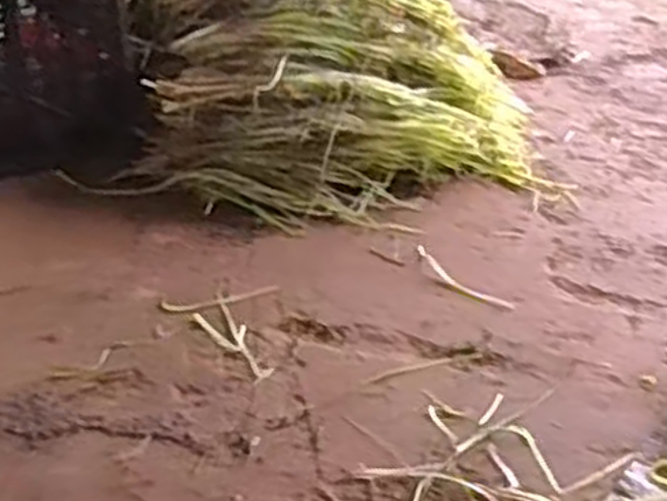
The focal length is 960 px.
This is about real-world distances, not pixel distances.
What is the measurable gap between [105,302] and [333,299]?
331 mm

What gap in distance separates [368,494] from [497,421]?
0.21 metres

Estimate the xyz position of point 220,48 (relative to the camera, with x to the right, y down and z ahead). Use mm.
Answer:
(-199, -364, 1813)

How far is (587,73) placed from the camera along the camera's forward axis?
2260 millimetres

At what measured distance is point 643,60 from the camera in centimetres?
230.4

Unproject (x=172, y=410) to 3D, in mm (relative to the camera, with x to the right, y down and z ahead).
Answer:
(-206, 209, 1273)

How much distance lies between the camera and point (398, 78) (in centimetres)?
185.6

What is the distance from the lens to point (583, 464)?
116.6cm

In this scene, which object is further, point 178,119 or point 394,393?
point 178,119

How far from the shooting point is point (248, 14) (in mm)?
1876

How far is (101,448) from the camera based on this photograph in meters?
1.20

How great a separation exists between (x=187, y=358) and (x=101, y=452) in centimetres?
21.1

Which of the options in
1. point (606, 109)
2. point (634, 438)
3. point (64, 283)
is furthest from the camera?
point (606, 109)

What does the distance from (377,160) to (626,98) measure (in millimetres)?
729

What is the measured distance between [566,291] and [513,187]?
1.104ft

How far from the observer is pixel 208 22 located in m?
1.85

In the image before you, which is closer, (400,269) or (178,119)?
(400,269)

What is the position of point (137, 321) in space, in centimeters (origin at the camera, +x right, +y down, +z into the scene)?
(-27.8, 10.4, 142.1)

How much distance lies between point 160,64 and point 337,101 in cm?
32.0

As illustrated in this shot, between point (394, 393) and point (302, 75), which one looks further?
point (302, 75)

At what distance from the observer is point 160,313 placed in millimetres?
1444

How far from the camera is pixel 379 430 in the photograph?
123.2 centimetres

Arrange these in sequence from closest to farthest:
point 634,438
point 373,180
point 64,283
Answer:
1. point 634,438
2. point 64,283
3. point 373,180
